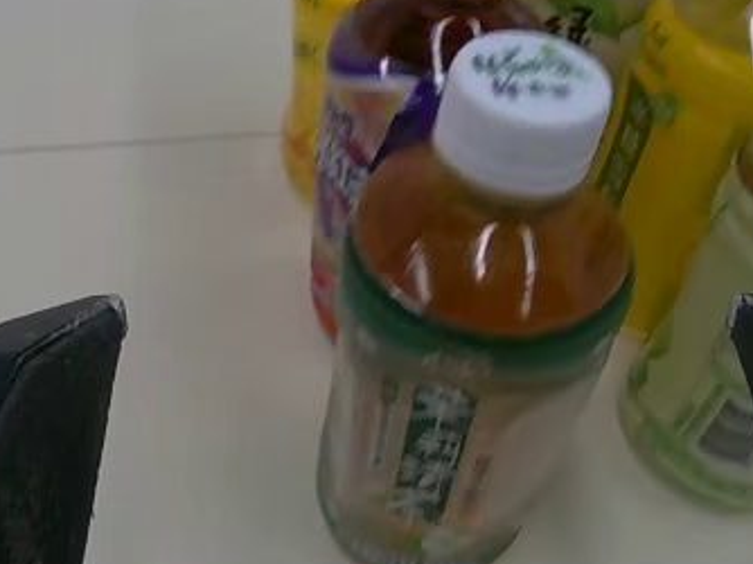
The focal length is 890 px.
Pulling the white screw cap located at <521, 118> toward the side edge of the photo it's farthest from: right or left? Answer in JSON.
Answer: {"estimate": "left"}
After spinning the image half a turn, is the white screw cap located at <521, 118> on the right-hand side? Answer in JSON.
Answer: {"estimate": "no"}
